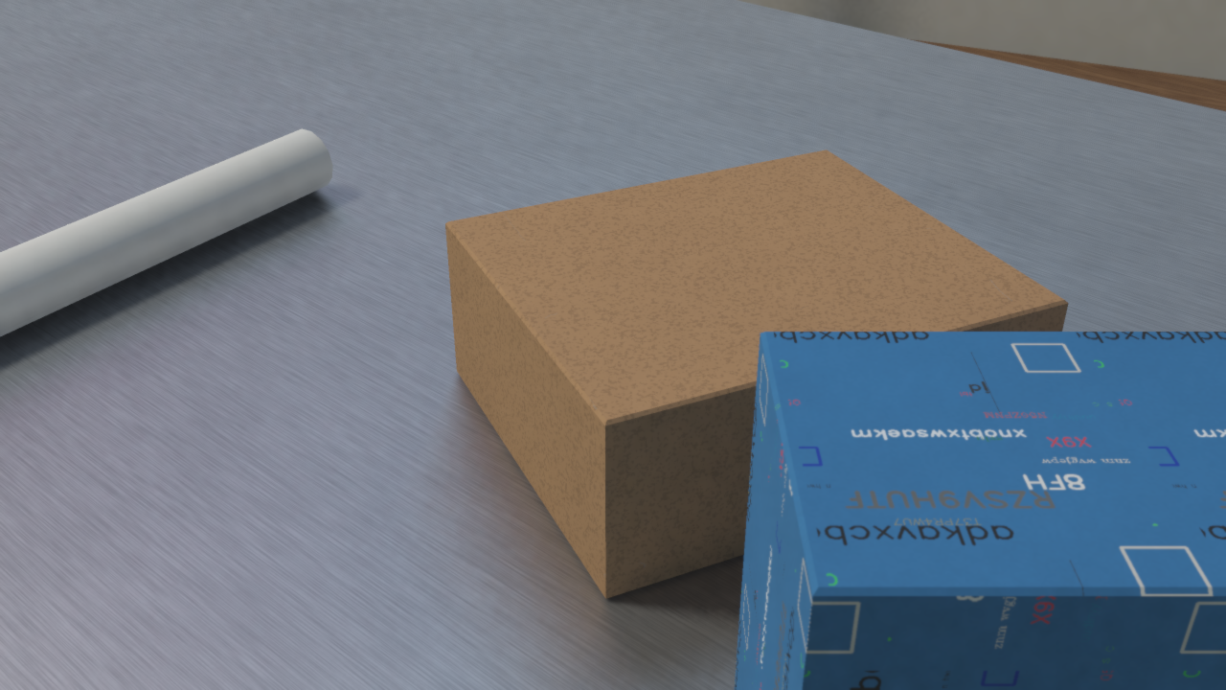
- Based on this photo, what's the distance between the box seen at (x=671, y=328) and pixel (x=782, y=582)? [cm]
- Approximately 12.3 centimetres
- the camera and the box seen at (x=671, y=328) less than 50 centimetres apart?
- Yes
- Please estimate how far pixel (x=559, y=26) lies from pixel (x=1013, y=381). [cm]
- Approximately 53.5 centimetres
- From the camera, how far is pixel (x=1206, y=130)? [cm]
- Approximately 55.9 centimetres
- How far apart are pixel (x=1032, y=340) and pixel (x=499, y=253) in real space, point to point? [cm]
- Approximately 16.5 centimetres
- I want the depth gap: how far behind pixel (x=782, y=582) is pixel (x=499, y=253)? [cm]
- Approximately 15.0 centimetres
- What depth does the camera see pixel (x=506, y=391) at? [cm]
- Approximately 33.7 centimetres
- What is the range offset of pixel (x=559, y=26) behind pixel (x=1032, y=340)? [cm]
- Approximately 48.1 centimetres
